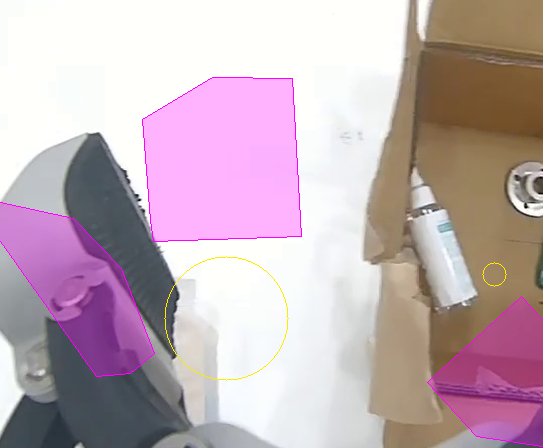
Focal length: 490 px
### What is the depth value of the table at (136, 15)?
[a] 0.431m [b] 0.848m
[a]

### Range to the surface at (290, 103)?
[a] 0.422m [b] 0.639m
[a]

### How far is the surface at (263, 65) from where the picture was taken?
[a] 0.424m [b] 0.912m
[a]

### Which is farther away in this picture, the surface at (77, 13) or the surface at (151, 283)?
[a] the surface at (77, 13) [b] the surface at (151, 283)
[a]

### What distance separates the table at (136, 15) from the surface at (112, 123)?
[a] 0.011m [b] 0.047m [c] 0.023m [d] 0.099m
[d]

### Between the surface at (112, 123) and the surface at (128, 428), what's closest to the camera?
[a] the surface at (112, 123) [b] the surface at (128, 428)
[b]

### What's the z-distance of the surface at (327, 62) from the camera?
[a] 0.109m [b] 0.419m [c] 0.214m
[b]

